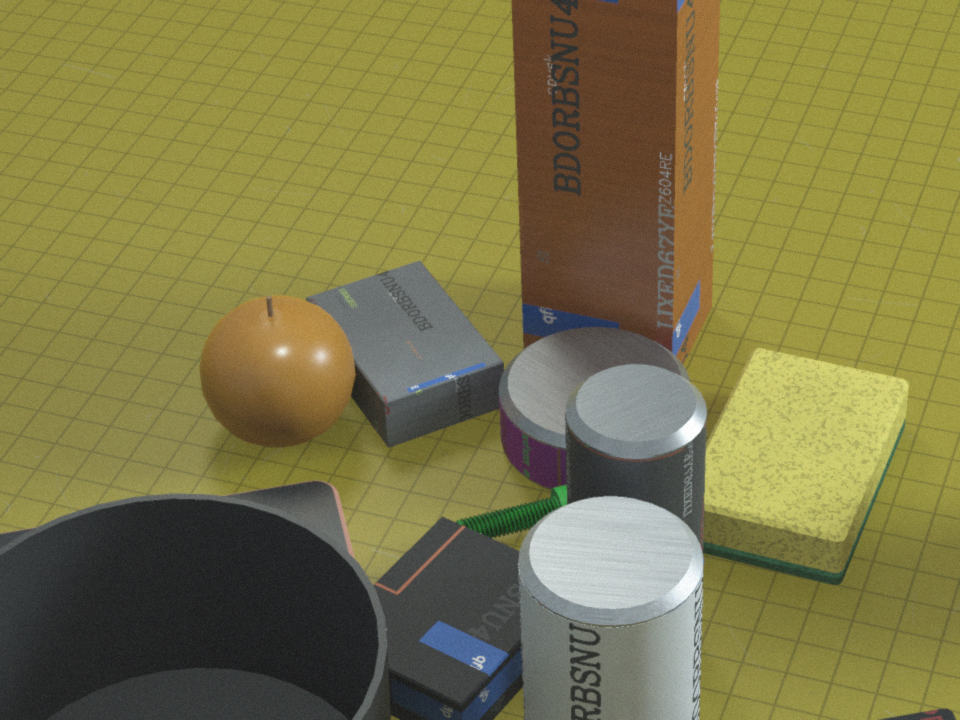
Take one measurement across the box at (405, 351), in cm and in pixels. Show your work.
Actual size ≈ 6.1 cm
Edge pixels: (355, 375), (469, 322)
Apparent size = √((469 - 355)² + (375 - 322)²) = 126 px
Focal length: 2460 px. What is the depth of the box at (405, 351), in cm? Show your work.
Distance from the camera = focal length × actual size / apparent size = 2460 × 6.1 / 126 = 119.1 cm
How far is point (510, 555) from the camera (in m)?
1.01
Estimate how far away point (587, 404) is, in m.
0.92
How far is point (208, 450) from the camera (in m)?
1.11
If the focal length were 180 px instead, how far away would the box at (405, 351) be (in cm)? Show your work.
Distance from the camera = focal length × actual size / apparent size = 180 × 6.1 / 126 = 8.7 cm
